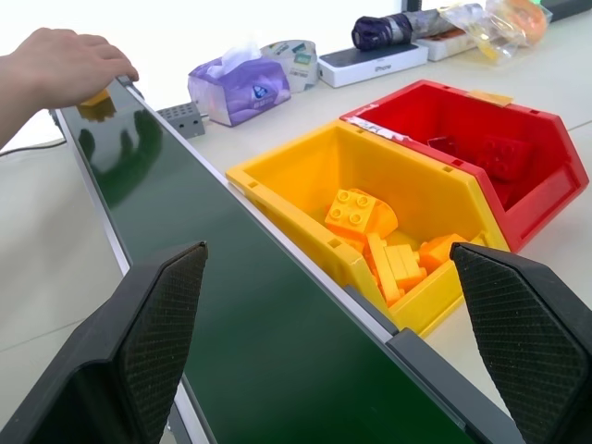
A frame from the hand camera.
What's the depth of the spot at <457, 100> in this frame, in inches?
approx. 13.8 in
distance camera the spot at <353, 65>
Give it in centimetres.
approx. 59.6 cm
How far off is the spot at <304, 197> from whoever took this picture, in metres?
approx. 0.336 m
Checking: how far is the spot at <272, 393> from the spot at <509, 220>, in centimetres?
approx. 19.7 cm
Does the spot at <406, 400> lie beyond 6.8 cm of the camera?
yes
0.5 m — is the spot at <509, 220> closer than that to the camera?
yes
